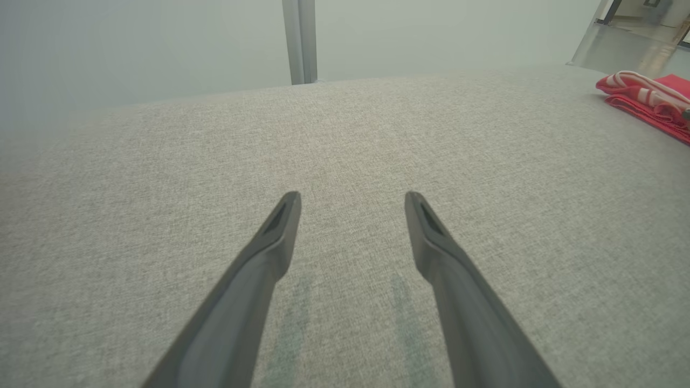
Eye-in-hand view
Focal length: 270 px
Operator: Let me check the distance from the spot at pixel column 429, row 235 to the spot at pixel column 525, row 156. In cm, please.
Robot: 18.5 cm
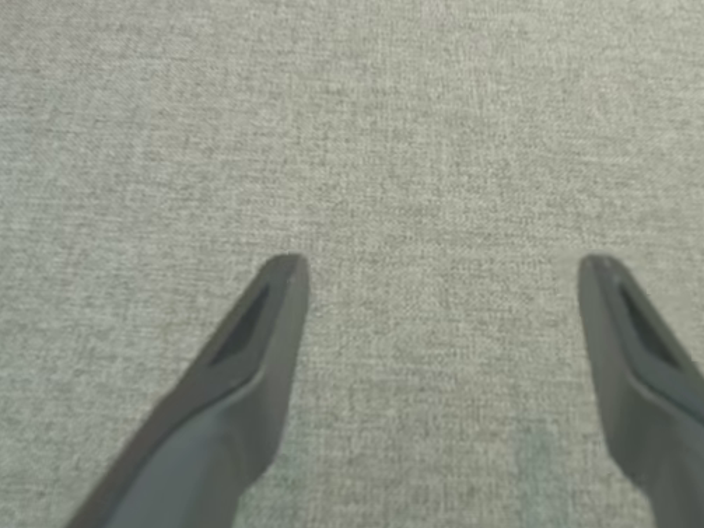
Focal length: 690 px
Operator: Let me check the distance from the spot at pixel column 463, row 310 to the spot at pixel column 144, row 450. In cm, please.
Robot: 8.4 cm
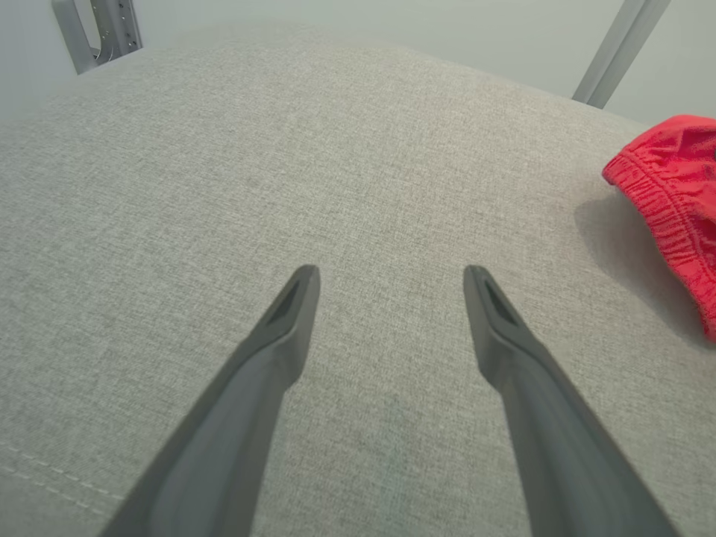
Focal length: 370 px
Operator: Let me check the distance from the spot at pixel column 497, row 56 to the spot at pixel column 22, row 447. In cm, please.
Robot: 79.3 cm
